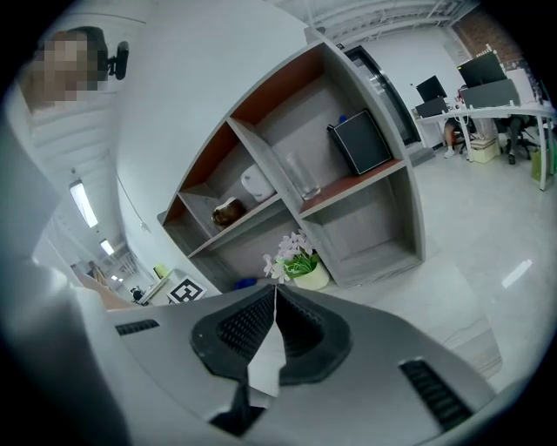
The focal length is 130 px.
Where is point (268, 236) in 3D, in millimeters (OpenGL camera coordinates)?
(-42, -60, -534)

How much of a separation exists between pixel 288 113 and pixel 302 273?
0.490 meters

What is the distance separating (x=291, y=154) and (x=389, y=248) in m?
0.428

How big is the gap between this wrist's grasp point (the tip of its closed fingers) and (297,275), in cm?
34.1

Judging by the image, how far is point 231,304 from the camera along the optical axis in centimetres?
7.0

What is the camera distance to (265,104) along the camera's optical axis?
0.258m

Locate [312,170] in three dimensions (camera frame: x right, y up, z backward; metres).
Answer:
(0.096, 0.149, -0.360)

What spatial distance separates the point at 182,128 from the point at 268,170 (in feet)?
1.781

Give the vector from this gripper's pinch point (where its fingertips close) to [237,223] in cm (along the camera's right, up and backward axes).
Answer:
(-11.2, 4.9, -25.9)

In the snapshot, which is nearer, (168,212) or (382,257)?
(382,257)

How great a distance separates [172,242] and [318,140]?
1331 mm

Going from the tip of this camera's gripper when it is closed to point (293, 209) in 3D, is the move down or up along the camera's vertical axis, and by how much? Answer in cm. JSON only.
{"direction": "up", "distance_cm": 8.1}

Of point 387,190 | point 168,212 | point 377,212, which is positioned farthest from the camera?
point 168,212

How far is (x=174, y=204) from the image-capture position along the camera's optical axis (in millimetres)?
449

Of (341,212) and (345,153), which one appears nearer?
(345,153)

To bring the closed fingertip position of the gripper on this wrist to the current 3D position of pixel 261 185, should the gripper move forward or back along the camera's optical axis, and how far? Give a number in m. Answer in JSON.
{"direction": "forward", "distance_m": 0.216}

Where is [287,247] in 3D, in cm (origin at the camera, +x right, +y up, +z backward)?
(3.0, -8.8, -44.0)

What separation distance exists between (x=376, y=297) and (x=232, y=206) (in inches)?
19.63

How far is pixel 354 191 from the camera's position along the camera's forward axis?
0.768 feet

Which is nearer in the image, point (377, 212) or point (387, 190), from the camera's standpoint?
point (387, 190)

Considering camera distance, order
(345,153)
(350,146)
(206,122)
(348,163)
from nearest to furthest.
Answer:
(350,146), (345,153), (348,163), (206,122)

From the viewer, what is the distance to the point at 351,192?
23.8 centimetres

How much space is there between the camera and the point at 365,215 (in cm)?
37.7

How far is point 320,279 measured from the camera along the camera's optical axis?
0.405 meters

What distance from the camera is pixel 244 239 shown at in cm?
58.6

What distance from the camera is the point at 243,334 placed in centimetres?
6.5

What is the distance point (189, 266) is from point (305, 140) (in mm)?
1386
